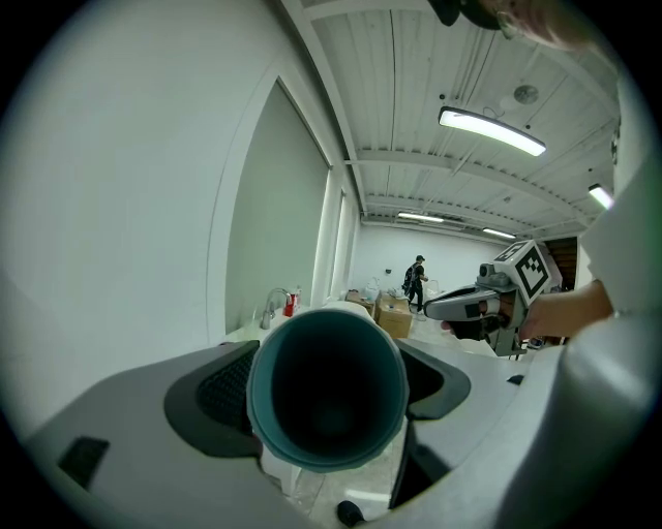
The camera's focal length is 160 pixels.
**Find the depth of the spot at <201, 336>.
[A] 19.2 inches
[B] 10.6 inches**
[A] 19.2 inches

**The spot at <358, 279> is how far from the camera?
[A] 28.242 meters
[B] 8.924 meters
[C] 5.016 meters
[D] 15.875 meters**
[C] 5.016 meters

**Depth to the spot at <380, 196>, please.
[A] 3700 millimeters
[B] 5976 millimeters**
[A] 3700 millimeters

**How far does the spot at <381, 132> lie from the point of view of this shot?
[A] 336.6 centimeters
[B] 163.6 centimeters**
[B] 163.6 centimeters

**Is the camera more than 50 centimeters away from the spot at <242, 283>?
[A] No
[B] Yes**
[B] Yes

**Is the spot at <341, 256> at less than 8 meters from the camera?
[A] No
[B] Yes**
[B] Yes

